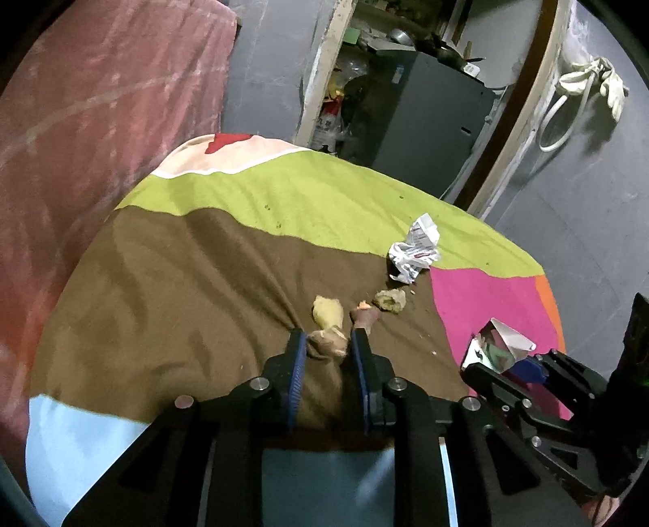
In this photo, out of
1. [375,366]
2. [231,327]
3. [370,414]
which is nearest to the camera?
[370,414]

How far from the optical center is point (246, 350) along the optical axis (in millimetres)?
110

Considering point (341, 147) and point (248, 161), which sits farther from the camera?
point (341, 147)

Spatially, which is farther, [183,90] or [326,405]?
[183,90]

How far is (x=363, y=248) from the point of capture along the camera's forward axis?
0.639ft

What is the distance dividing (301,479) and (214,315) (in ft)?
0.290

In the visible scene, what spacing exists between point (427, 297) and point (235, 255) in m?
0.141

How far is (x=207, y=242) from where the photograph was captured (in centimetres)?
14.8

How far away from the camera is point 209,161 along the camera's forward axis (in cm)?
21.8

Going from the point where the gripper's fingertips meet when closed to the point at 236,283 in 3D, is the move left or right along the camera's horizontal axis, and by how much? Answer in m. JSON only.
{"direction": "left", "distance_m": 0.050}

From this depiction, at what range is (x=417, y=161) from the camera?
1025 millimetres

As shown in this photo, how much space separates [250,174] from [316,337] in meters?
0.176

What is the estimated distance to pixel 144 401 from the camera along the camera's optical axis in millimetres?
75

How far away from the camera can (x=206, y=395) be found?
0.087m

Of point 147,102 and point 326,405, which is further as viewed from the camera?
point 147,102

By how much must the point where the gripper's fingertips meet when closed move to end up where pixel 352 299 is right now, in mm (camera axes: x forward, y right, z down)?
(24, 17, -18)

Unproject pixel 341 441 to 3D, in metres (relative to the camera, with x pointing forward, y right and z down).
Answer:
(0.090, 0.007, 0.073)

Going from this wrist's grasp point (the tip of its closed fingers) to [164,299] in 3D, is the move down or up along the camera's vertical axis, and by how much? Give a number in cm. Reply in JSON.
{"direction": "up", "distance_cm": 2.1}

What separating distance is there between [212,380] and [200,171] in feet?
0.641

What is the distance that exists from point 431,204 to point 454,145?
3.235 ft

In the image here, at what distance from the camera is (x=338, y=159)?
1.041ft

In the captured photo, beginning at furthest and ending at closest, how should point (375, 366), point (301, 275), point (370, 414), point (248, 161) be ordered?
point (248, 161) > point (301, 275) > point (375, 366) > point (370, 414)

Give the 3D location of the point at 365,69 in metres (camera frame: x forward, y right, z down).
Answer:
(1.209, 0.259, -1.339)

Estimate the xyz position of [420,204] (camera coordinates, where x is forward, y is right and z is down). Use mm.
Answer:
(280, 116, -84)

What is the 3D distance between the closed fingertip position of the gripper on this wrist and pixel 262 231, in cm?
9.5

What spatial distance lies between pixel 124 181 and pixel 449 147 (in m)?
1.230

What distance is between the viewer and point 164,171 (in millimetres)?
197
